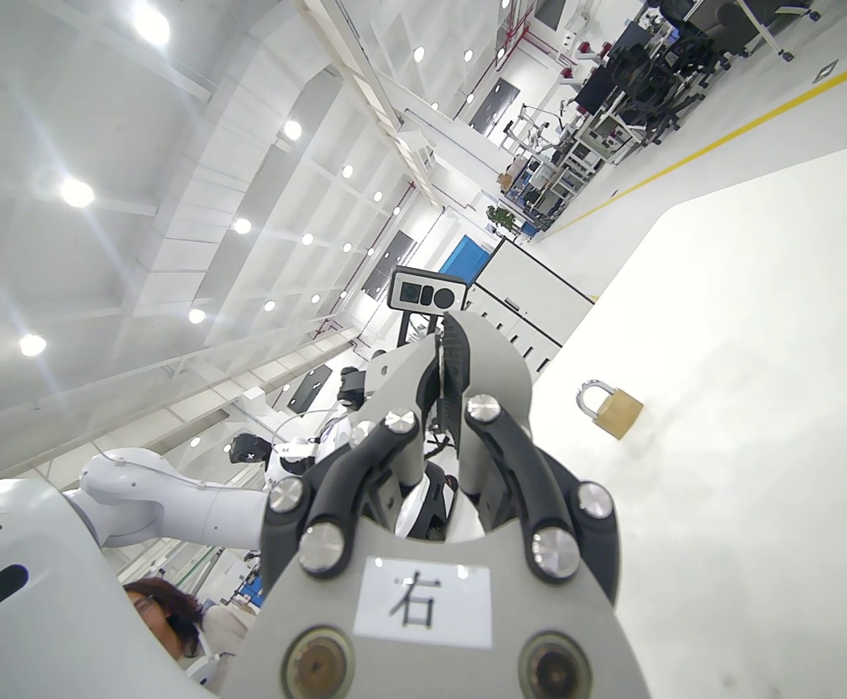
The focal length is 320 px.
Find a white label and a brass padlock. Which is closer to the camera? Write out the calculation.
White label: at (407, 600), depth ≈ 5.3 cm
Brass padlock: at (619, 411), depth ≈ 31.3 cm
Comparison: 5.3 < 31.3
Closer: white label
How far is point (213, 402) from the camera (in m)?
4.964
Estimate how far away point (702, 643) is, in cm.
14.6
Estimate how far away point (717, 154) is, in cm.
204.6
